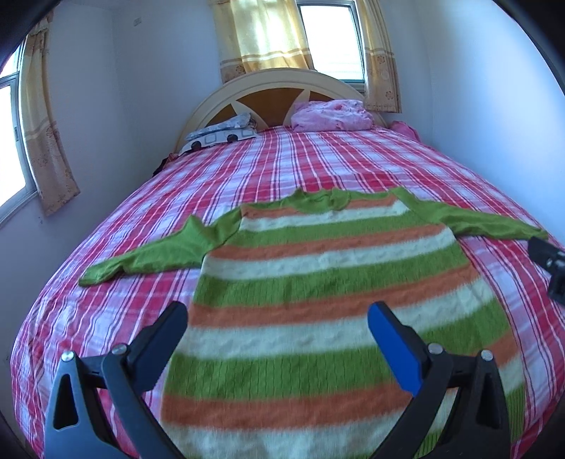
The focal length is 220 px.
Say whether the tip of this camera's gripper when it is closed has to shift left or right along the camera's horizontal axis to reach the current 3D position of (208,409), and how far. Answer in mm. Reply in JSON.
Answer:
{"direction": "left", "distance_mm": 66}

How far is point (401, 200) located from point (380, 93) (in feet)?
5.12

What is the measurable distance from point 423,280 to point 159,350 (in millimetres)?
281

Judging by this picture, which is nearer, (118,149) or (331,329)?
(331,329)

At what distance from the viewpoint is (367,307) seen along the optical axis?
0.712 feet

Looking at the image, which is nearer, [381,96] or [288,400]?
[288,400]

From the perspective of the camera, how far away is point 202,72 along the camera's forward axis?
132.7 centimetres

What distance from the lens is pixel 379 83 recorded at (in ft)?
4.12

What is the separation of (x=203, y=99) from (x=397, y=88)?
64.14 inches

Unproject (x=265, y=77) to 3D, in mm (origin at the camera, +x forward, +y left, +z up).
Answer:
(1339, 88, 1288)

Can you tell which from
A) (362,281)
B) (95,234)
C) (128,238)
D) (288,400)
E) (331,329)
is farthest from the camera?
(95,234)

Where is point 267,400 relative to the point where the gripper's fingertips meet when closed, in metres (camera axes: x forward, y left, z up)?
(0.029, 0.008, -0.111)

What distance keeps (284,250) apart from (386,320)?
251mm

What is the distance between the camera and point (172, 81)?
52.71 inches

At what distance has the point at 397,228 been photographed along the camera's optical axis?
316mm

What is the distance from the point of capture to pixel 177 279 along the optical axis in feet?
1.08

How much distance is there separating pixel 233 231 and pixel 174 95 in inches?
71.24

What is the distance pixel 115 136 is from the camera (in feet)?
4.33

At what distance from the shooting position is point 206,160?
103.2 cm

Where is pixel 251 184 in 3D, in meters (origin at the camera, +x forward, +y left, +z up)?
(0.593, 0.070, 0.161)

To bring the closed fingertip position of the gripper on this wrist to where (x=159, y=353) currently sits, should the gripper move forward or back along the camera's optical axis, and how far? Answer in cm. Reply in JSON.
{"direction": "back", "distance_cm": 5.7}

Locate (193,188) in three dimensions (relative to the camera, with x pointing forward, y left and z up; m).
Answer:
(0.665, 0.273, 0.175)

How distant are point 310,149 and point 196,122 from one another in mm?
1259

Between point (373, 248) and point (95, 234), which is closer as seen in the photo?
point (373, 248)

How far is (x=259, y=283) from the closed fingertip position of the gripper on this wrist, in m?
0.16

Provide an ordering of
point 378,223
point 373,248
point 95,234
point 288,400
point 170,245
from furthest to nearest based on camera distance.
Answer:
1. point 95,234
2. point 170,245
3. point 378,223
4. point 373,248
5. point 288,400

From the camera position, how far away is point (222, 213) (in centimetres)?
48.4
